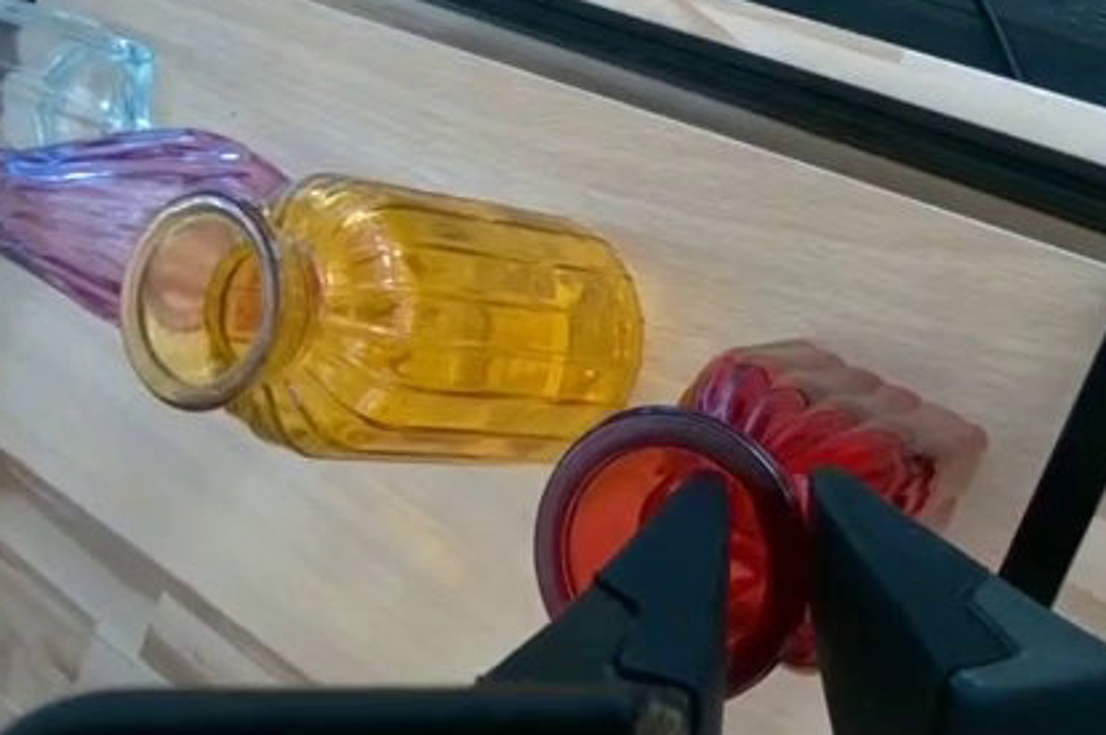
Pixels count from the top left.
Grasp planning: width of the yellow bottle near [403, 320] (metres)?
About 0.05 metres.
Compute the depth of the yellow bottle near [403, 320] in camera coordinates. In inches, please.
Approximately 6 inches.
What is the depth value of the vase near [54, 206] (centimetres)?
Somewhere near 20 centimetres.
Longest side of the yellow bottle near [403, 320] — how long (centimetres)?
It measures roughly 11 centimetres.
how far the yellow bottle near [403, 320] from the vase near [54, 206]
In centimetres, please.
roughly 12 centimetres
